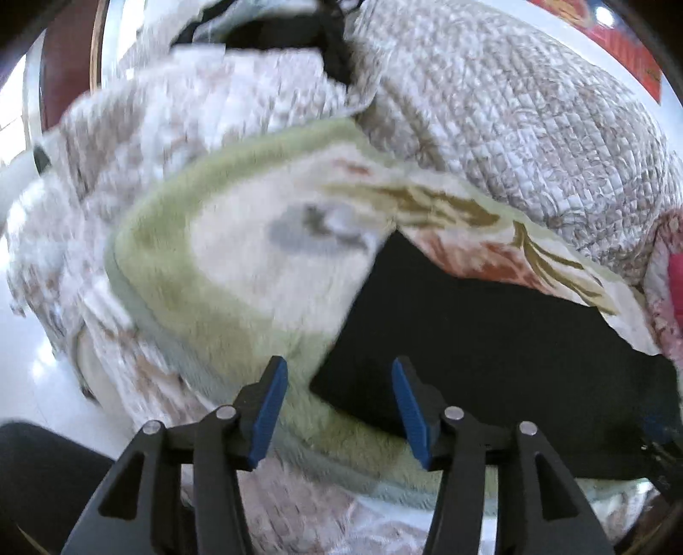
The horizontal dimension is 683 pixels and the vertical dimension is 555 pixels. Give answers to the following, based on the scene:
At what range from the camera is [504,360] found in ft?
0.53

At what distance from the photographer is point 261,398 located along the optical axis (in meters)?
0.08

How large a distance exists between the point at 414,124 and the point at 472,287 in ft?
1.25

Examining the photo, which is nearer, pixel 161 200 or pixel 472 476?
pixel 472 476

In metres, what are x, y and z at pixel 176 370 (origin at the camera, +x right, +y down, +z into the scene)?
(-0.091, 0.044, 0.123)

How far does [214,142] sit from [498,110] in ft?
1.70

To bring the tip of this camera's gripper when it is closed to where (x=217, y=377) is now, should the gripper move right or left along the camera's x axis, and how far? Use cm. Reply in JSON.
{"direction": "left", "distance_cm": 6.2}

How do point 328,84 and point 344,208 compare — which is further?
point 328,84

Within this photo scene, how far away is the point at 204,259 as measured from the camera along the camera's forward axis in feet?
0.55

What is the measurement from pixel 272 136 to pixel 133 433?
30.1 centimetres

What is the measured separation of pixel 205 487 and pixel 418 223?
27.8 centimetres

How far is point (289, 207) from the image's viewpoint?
23.7 cm

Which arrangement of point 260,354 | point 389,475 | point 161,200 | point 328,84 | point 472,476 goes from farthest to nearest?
point 328,84 > point 161,200 > point 260,354 > point 389,475 > point 472,476

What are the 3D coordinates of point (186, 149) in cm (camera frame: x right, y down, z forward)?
(-14.4, -13.7, 19.3)

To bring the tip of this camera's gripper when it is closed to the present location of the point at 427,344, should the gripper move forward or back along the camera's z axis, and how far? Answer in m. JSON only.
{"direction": "forward", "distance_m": 0.026}

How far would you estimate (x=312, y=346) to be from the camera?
13.7 centimetres

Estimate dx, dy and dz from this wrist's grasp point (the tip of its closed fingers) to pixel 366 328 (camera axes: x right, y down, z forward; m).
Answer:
(0.017, -0.014, 0.021)

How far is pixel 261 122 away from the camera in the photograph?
0.25m

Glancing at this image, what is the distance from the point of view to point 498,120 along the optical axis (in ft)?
1.20

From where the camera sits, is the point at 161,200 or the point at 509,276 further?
the point at 509,276

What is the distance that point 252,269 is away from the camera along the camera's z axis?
0.17 metres

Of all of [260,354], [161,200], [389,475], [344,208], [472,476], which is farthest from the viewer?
[344,208]

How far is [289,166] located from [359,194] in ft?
0.29

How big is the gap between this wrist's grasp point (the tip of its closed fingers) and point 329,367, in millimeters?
5

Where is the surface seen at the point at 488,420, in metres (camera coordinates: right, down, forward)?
(0.094, 0.079, 0.130)

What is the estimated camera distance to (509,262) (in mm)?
271
